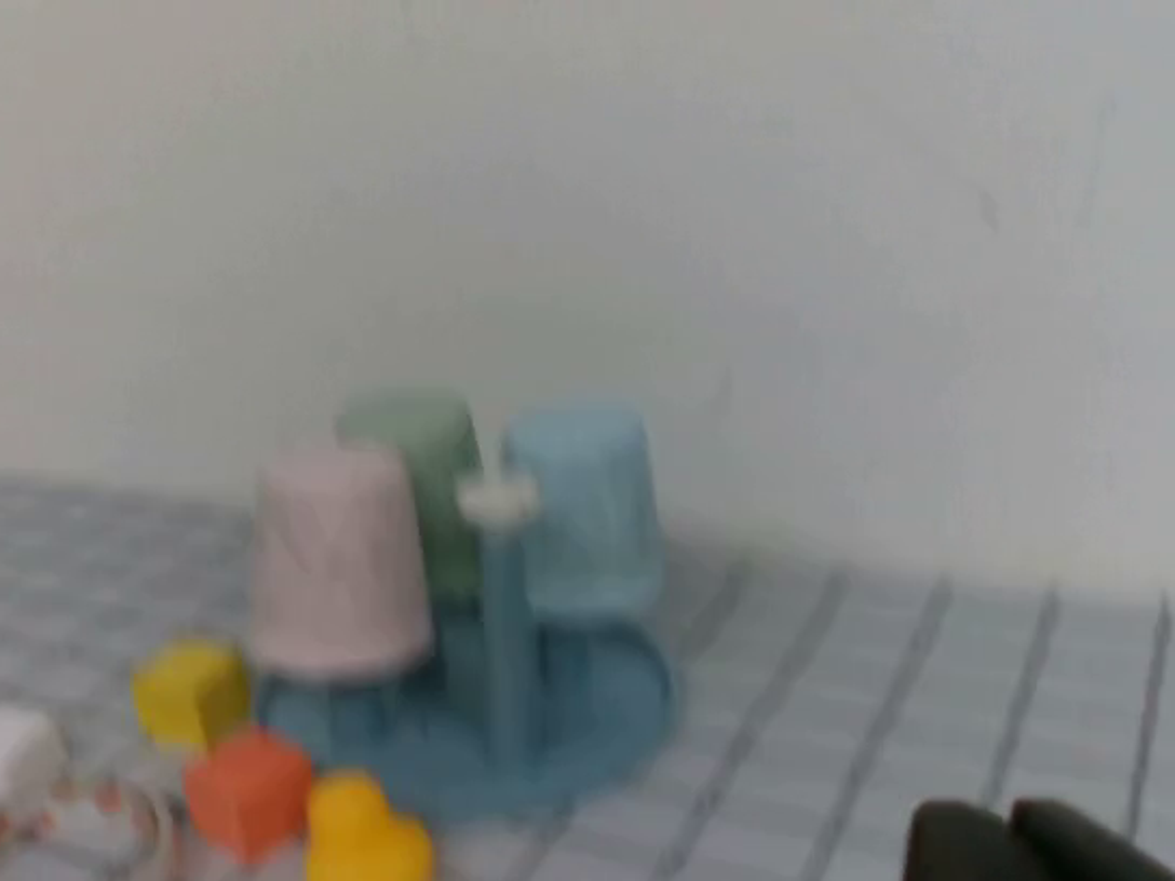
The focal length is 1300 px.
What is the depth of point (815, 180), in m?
0.487
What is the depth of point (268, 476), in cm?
41.2
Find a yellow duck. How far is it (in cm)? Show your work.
Position in the image: (370, 858)
Edge pixels: (309, 843), (430, 843)
Size in pixels = 430 - 309 = 121 px
Real size ~ 3.7 cm
Distance = focal length * real size / size in pixels = 1300 * 3.7 / 121 = 39.8 cm
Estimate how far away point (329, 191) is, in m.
0.564
